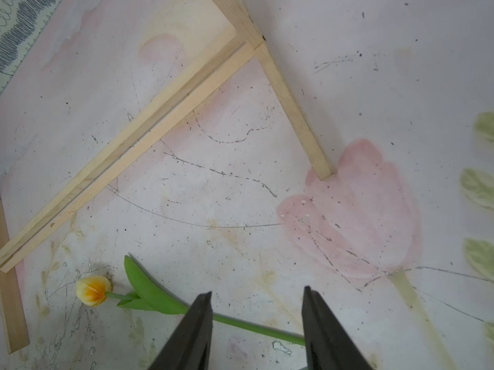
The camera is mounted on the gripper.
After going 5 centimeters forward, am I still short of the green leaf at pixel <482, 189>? yes
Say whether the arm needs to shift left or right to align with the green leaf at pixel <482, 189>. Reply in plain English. To center on the green leaf at pixel <482, 189>, the arm must translate right.
